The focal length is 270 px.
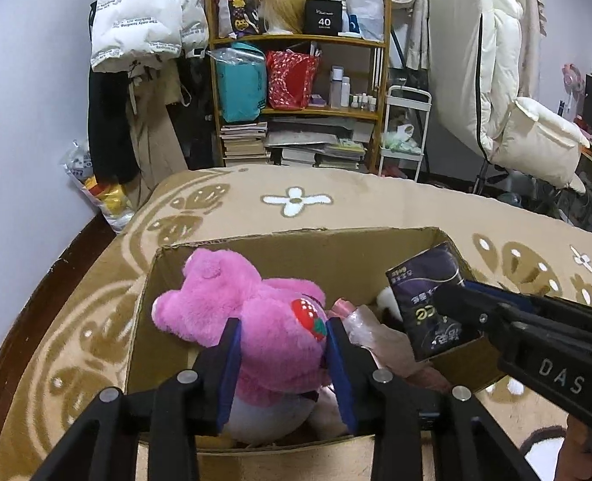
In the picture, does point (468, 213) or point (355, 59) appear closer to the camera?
point (468, 213)

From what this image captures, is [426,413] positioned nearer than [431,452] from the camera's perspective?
Yes

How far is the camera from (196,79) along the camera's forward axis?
0.99 metres

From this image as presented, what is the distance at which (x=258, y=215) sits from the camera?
1.335 ft

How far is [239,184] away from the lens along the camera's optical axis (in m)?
0.50

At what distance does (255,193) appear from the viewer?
463mm

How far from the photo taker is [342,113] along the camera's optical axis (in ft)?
3.36

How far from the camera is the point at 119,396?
0.06 m

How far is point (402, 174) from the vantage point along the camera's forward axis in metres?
1.26

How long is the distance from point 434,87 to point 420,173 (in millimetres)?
561

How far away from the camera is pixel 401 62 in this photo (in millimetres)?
991

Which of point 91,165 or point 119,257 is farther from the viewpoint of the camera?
point 91,165

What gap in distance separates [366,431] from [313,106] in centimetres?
118.1

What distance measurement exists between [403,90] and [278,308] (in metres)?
1.10

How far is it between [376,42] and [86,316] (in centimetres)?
118.2

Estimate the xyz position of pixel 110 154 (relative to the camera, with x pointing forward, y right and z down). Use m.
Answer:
(0.795, -0.684, -0.336)

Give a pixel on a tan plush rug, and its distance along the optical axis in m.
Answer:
(375, 208), 0.439 m

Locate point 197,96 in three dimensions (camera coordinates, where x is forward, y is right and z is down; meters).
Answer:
(1.018, -0.430, -0.648)

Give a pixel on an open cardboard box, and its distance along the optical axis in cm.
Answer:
[288, 245], 20.7 cm
